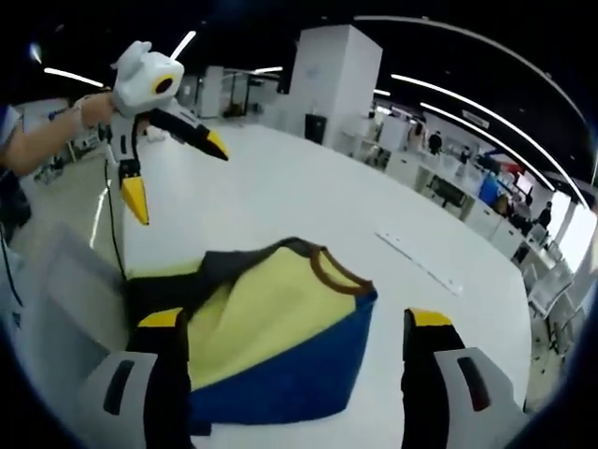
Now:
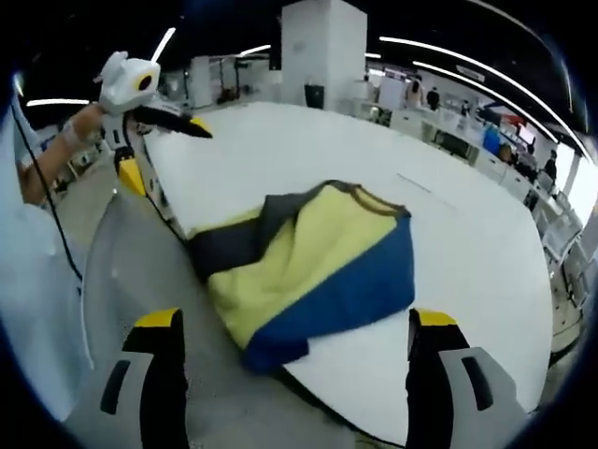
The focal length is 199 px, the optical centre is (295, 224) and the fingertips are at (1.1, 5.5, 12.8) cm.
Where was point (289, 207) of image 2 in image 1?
[229, 268]
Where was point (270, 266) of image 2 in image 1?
[193, 335]
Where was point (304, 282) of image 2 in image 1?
[229, 363]
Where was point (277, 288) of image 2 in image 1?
[194, 362]
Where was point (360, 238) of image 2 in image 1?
[307, 320]
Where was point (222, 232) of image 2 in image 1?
[157, 283]
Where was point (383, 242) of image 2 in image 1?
[334, 330]
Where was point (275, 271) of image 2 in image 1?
[196, 343]
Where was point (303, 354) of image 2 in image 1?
[204, 435]
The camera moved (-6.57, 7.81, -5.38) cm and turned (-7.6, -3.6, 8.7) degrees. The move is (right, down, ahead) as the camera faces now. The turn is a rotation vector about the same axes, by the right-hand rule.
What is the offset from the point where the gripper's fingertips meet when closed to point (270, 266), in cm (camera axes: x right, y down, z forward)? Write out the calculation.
Match in image 1: (193, 335)
Lens distortion: too large to triangulate
Depth by eye ~ 29.6 cm
Right of the camera = (x - centre x) * depth / focal length = (270 - 295) * 29.6 / 199 = -3.7 cm
Down from the camera = (y - centre y) * depth / focal length = (266 - 224) * 29.6 / 199 = 6.2 cm
Offset = (right, down, depth) - fingertips = (-3.7, 6.2, 29.6) - (1.1, 5.5, 12.8) = (-4.8, 0.7, 16.8) cm
Would closing now pinch that exact spot? no
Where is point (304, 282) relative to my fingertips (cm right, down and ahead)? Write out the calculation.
Match in image 1: (229, 363)
Lens distortion: too large to triangulate
Depth by eye ~ 25.4 cm
Right of the camera ~ 1.2 cm
Down from the camera ~ 7.7 cm
Offset = (right, down, depth) - fingertips = (1.2, 7.7, 25.4) - (1.1, 5.5, 12.8) = (0.1, 2.2, 12.6) cm
Would closing now pinch that exact spot? no
